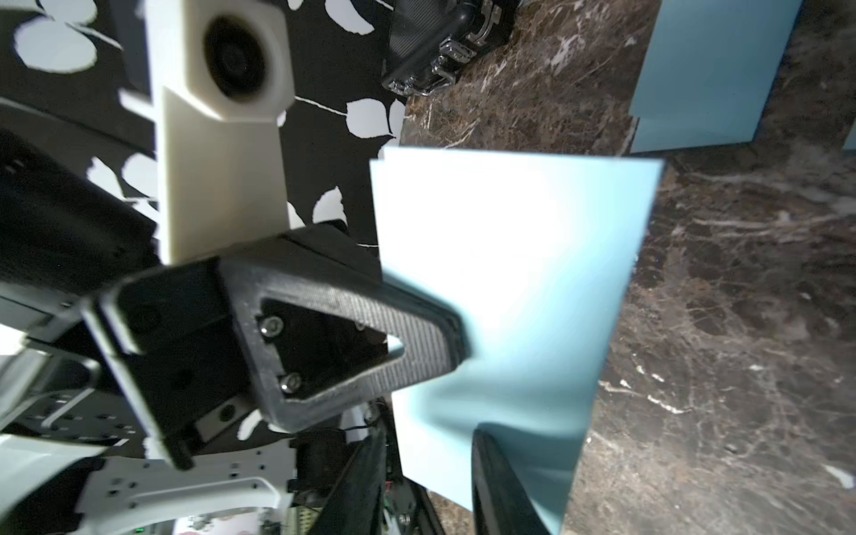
How far away from the viewer does the light blue paper at (510, 259) sit?
A: 0.034 m
B: 0.067 m
Answer: B: 0.067 m
How big is the sideways gap from the hand to the light blue paper at (510, 259), and which way?
Answer: right by 0.019 m
